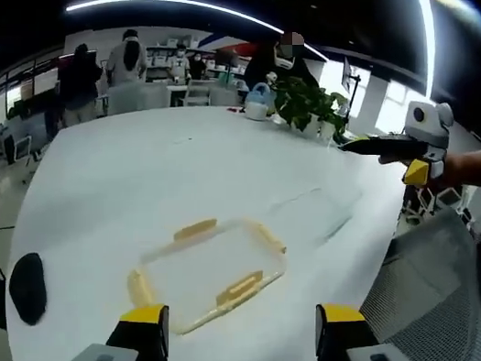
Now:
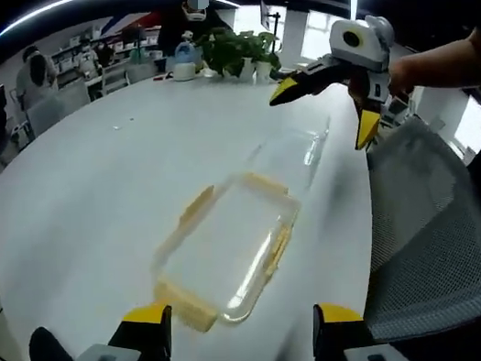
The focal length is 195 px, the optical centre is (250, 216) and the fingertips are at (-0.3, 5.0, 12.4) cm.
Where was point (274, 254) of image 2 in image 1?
[232, 295]
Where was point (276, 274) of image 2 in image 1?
[231, 313]
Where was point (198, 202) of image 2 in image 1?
[196, 228]
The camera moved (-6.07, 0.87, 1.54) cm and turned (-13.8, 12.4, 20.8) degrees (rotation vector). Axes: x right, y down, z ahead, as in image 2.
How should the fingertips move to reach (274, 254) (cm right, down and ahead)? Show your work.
In image 1: (232, 295)
Lens distortion: small
Corrected for the turn = (232, 295) rotated by (13.8, -12.4, -20.8) degrees = (212, 255)
Parallax in x = 212 - 274 = -62 px
Pixels from centre = 212 - 250 = -38 px
Depth = (focal length * move right - pixels from centre * move ahead) / parallax = (195 * (-6.07) - (-38) * 1.54) / (-62) = (-1183.65 - (-58.52)) / (-62) = -1125.13 / (-62) = 18.1 cm
Right of the camera = (x - centre x) * depth / focal length = (274 - 250) * 18.1 / 195 = 2.2 cm
Down from the camera = (y - centre y) * depth / focal length = (254 - 216) * 18.1 / 195 = 3.5 cm
Offset = (right, down, depth) - fingertips = (2.2, 3.5, 18.1) - (-0.3, 5.0, 12.4) = (2.5, -1.5, 5.7) cm
Would the fingertips close on that exact spot? no
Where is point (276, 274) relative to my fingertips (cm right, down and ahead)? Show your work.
In image 1: (231, 313)
Lens distortion: small
Corrected for the turn = (231, 313) rotated by (13.8, -12.4, -20.8) degrees = (217, 270)
Parallax in x = 217 - 276 = -59 px
Pixels from centre = 217 - 250 = -33 px
Depth = (focal length * move right - pixels from centre * move ahead) / parallax = (195 * (-6.07) - (-33) * 1.54) / (-59) = (-1183.65 - (-50.82)) / (-59) = -1132.83 / (-59) = 19.2 cm
Right of the camera ≈ 2.6 cm
Down from the camera ≈ 6.0 cm
Offset = (right, down, depth) - fingertips = (2.6, 6.0, 19.2) - (-0.3, 5.0, 12.4) = (2.9, 1.0, 6.8) cm
Would the fingertips close on that exact spot? no
